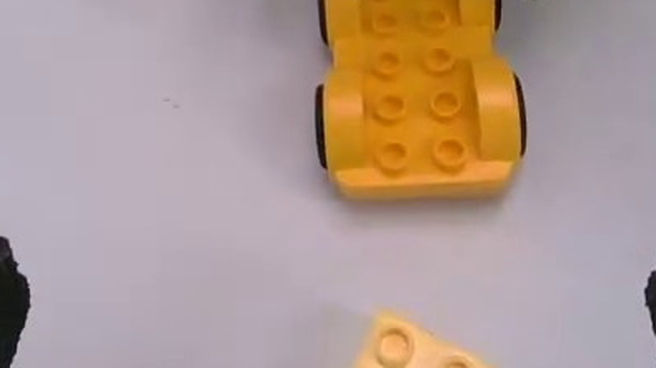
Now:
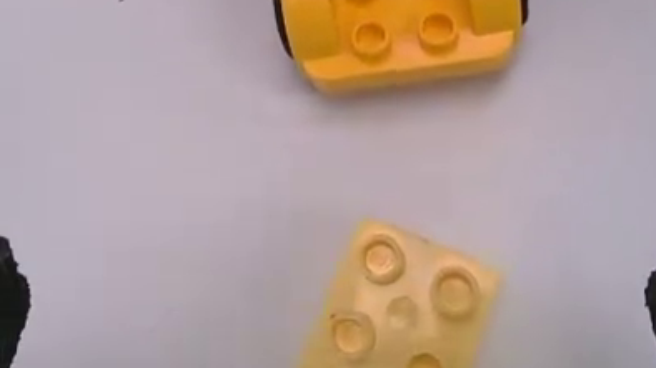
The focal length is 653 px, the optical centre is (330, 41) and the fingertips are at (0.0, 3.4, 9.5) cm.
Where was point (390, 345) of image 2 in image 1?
out of view
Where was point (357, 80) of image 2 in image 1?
[379, 190]
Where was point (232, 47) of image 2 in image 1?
[267, 153]
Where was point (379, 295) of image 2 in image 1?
out of view
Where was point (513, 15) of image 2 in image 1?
[514, 147]
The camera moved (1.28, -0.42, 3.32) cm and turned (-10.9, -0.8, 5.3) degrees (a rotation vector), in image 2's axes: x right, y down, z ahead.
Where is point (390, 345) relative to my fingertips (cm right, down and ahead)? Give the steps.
In image 1: out of view, so can't triangulate
Estimated depth ≈ 12.9 cm
Right of the camera = (x - centre x) · depth / focal length = (390 - 330) · 12.9 / 653 = 1.2 cm
Down from the camera = (y - centre y) · depth / focal length = (345 - 41) · 12.9 / 653 = 6.0 cm
Offset = (right, down, depth) - fingertips = (1.2, 6.0, 12.9) - (0.0, 3.4, 9.5) = (1.2, 2.6, 3.4) cm
Would the fingertips close on that exact spot? no
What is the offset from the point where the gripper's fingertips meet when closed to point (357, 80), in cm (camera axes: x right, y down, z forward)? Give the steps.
In image 1: (379, 190)
Lens distortion: small
With the camera's turn undone = (379, 190) rotated by (10.9, 0.8, -5.3) degrees = (394, 58)
Parallax in x = 394 - 357 = 37 px
Pixels from centre = 394 - 330 = 64 px
Depth = (focal length · move right - pixels from centre · move ahead) / parallax = (653 · 1.28 - 64 · 3.32) / 37 = (835.84 - 212.48) / 37 = 623.36 / 37 = 16.8 cm
Right of the camera = (x - centre x) · depth / focal length = (357 - 330) · 16.8 / 653 = 0.7 cm
Down from the camera = (y - centre y) · depth / focal length = (80 - 41) · 16.8 / 653 = 1.0 cm
Offset = (right, down, depth) - fingertips = (0.7, 1.0, 16.8) - (0.0, 3.4, 9.5) = (0.7, -2.4, 7.3) cm
Would the fingertips close on that exact spot? no
